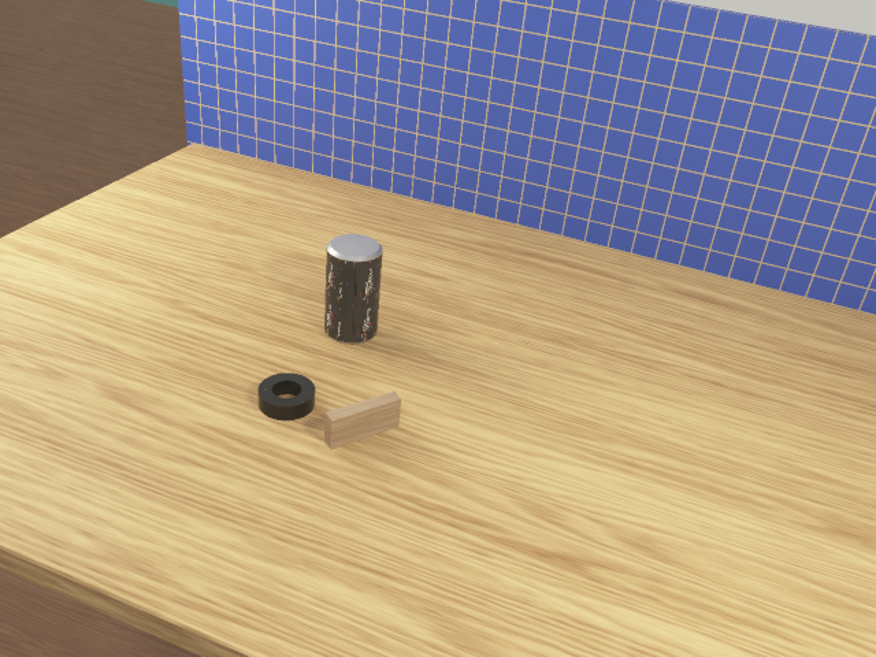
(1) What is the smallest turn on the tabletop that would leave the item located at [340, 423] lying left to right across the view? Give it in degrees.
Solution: Around 33 degrees
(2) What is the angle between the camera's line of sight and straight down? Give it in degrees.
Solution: Around 58 degrees
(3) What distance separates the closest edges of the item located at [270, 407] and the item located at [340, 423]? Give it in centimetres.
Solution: Around 4.7 centimeters
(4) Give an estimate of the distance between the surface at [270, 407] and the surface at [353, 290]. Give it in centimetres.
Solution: Around 17.8 centimeters
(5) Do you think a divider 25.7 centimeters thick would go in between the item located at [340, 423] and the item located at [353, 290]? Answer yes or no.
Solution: No
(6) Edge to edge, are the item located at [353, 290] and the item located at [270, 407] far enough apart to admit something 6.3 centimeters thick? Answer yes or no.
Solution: Yes
